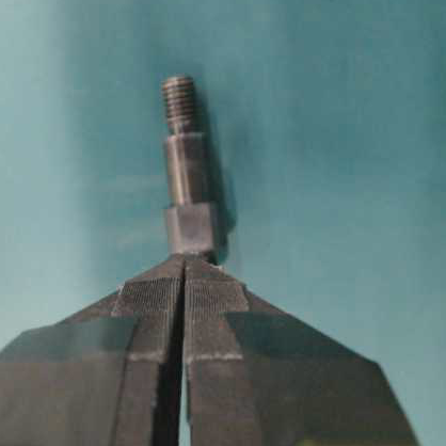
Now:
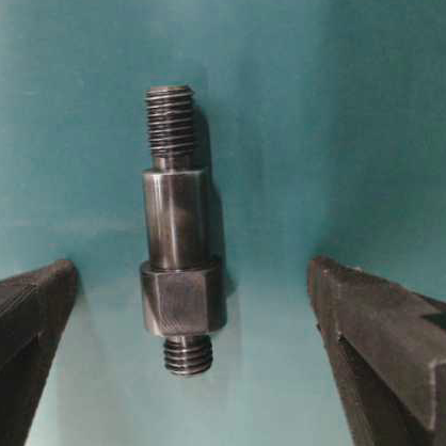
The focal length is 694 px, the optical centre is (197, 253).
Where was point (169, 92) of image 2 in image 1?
[177, 80]
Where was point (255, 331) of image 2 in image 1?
[251, 257]
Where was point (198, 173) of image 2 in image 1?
[200, 135]
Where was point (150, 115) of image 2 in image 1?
[166, 97]
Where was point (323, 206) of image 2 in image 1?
[293, 160]
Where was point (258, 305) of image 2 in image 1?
[251, 237]
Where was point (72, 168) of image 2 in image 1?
[113, 142]
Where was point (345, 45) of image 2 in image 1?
[298, 45]
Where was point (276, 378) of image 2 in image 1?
[269, 293]
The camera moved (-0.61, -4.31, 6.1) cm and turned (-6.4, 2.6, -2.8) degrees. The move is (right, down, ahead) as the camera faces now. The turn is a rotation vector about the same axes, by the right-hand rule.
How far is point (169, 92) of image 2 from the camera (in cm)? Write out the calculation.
In image 1: (177, 80)
Lens distortion: small
Corrected for the turn = (177, 80) rotated by (6.4, -2.6, 2.8) degrees = (155, -7)
Shift in y = -7 − 92 = -99 px
Pixels from centre = -7 − 253 = -260 px
Depth = (focal length × move down − pixels from centre × move ahead) / shift = (694 × (-4.31) − (-260) × 6.1) / (-99) = (-2991.14 − (-1586)) / (-99) = -1405.14 / (-99) = 14.2 cm
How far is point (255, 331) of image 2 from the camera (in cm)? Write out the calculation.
In image 1: (251, 257)
Lens distortion: small
Corrected for the turn = (251, 257) rotated by (6.4, -2.6, 2.8) degrees = (221, 181)
Shift in y = 181 − 331 = -150 px
Pixels from centre = 181 − 253 = -72 px
Depth = (focal length × move down − pixels from centre × move ahead) / shift = (694 × (-4.31) − (-72) × 6.1) / (-150) = (-2991.14 − (-439.2)) / (-150) = -2551.94 / (-150) = 17.0 cm
